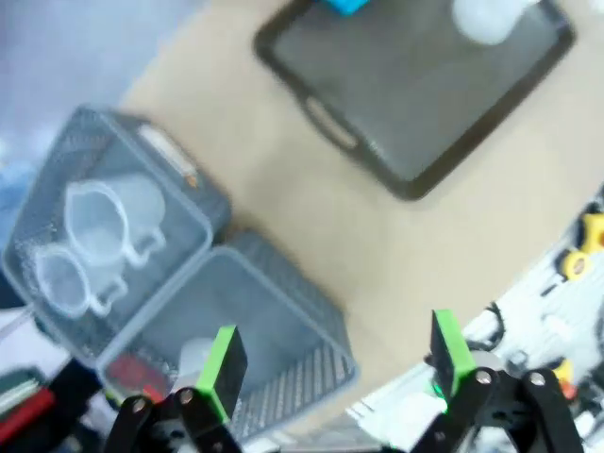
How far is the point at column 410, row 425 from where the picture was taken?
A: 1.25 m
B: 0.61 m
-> B
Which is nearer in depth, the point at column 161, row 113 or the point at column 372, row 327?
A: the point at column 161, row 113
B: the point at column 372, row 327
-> A
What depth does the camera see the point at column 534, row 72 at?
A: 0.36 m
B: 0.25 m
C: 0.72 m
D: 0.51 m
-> A
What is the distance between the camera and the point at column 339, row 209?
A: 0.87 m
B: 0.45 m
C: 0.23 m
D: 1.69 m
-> B
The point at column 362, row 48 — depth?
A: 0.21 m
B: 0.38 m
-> B
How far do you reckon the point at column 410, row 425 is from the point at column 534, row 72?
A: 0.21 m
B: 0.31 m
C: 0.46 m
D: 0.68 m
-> D
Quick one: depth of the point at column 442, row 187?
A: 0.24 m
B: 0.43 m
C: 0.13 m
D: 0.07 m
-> B
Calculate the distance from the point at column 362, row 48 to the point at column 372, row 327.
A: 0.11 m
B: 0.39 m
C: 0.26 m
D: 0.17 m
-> B
